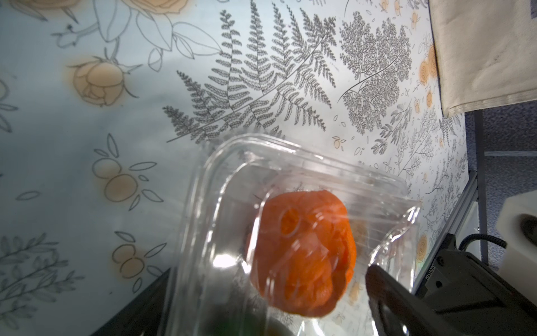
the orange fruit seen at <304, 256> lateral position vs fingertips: right by 0.6 in
